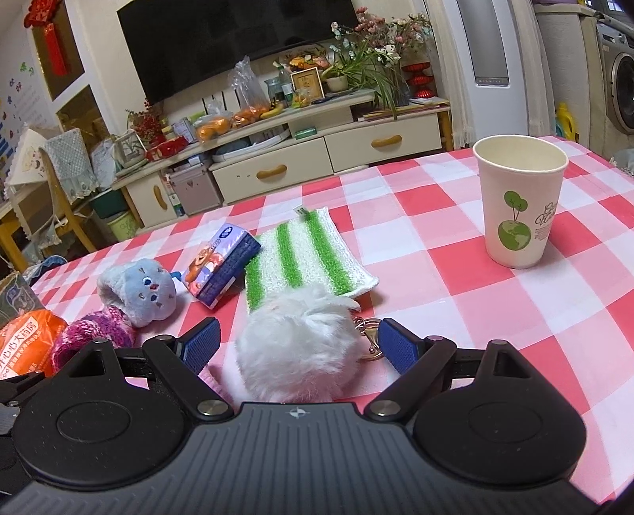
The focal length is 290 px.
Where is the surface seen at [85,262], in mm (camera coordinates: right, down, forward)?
(-430, 25, 475)

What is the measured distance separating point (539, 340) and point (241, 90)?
1369 millimetres

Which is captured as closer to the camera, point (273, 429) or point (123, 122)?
point (273, 429)

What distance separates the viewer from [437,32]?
35.85 inches

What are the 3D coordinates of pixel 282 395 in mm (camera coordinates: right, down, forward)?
(-8, 61, 114)

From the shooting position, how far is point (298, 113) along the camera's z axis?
3.787 ft

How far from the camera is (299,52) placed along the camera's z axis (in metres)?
1.235

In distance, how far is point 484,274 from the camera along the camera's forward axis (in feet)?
0.627

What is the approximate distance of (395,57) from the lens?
1057 mm

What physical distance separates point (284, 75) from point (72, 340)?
1424 mm

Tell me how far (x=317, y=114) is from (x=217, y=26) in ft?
2.322

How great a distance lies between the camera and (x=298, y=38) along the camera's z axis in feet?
3.780

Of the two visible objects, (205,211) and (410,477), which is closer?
(410,477)

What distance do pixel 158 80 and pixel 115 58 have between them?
0.382 metres

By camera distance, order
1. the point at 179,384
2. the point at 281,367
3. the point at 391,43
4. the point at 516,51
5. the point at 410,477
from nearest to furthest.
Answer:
the point at 410,477, the point at 179,384, the point at 281,367, the point at 516,51, the point at 391,43

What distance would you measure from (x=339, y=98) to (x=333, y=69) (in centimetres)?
23.6

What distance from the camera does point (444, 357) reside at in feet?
0.246

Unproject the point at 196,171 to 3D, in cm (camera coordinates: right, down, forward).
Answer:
(-47.8, -36.1, 127.2)

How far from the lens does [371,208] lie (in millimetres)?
315

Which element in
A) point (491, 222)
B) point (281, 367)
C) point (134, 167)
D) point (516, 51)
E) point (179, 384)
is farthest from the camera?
point (134, 167)

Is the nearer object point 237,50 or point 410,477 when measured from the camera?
point 410,477

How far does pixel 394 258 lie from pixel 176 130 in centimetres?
142.3

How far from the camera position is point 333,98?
1.134 m
